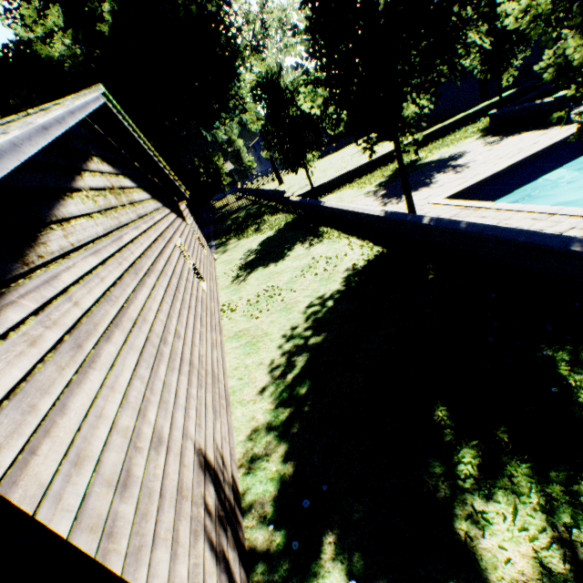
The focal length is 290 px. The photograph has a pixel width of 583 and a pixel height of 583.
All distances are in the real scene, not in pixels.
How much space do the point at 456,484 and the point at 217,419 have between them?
3.15m

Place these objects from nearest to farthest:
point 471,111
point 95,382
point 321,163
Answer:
point 95,382 → point 471,111 → point 321,163

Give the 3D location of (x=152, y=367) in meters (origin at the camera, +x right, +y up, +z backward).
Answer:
(-1.56, -0.85, -3.27)

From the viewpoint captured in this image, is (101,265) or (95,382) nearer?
(95,382)

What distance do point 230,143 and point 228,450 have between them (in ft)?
253

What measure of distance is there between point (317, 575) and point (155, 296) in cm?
390

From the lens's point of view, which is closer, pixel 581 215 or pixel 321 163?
pixel 581 215

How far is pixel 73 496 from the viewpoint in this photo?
1654 millimetres

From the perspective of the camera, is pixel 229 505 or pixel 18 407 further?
pixel 229 505

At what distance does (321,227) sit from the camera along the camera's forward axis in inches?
521

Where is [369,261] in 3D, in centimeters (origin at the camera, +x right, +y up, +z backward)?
(219, 83, -821)

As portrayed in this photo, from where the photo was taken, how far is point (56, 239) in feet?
8.90

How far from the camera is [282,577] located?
2.94 m

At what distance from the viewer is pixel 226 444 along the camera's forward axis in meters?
4.26

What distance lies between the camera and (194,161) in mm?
78562

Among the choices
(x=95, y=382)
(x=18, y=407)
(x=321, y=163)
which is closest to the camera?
(x=18, y=407)

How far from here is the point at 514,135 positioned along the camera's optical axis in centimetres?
1360

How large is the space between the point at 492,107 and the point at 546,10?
2285 cm

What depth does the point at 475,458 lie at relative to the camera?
315 centimetres

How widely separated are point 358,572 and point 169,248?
6593 mm

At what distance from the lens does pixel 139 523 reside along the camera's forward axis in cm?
202

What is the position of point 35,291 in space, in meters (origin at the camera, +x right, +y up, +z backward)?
(-1.89, 0.00, -2.15)

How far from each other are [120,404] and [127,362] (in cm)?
52
